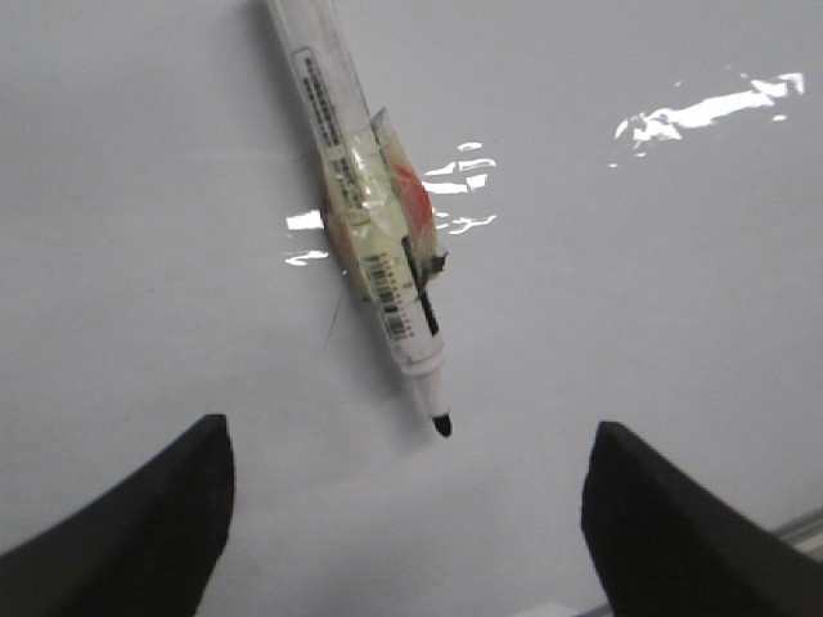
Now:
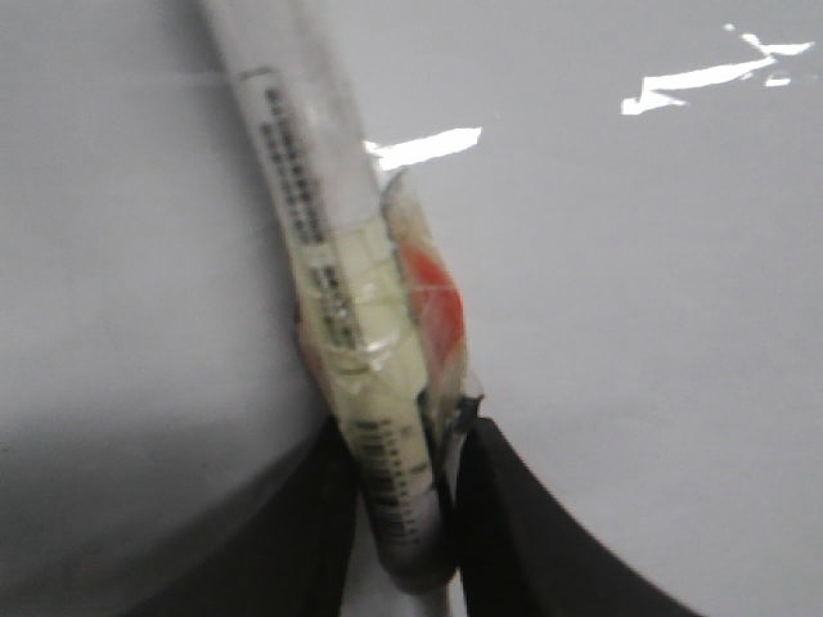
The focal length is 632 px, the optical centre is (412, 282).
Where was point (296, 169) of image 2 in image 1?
[321, 101]
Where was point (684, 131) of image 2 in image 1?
[566, 96]
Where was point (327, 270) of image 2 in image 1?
[342, 161]
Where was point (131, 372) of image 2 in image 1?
[224, 244]
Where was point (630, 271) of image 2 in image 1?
[539, 189]
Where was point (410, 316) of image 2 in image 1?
[393, 190]
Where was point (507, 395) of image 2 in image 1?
[462, 272]
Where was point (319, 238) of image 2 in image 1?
[336, 141]
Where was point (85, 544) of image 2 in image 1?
[194, 358]
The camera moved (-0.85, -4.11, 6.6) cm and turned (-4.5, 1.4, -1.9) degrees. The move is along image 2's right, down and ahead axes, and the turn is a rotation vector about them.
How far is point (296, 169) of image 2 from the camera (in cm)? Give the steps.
Same point in image 1: (321, 101)
Lens distortion: small
Corrected for the turn = (321, 101) rotated by (4.5, -1.4, 1.9) degrees = (310, 42)
Shift in y = 42 - 169 = -127 px
Pixels from centre = 42 - 282 = -240 px
Depth = (focal length * move down - pixels from centre * move ahead) / shift = (632 * (-4.11) - (-240) * 6.6) / (-127) = (-2597.52 - (-1584)) / (-127) = -1013.52 / (-127) = 8.0 cm
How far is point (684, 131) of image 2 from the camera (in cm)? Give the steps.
Same point in image 1: (566, 96)
Lens distortion: small
Corrected for the turn = (566, 96) rotated by (4.5, -1.4, 1.9) degrees = (561, 47)
Shift in x = 561 - 684 = -123 px
Pixels from centre = 561 - 412 = 149 px
Depth = (focal length * move right - pixels from centre * move ahead) / shift = (632 * (-0.85) - 149 * 6.6) / (-123) = (-537.2 - 983.4) / (-123) = -1520.6 / (-123) = 12.4 cm
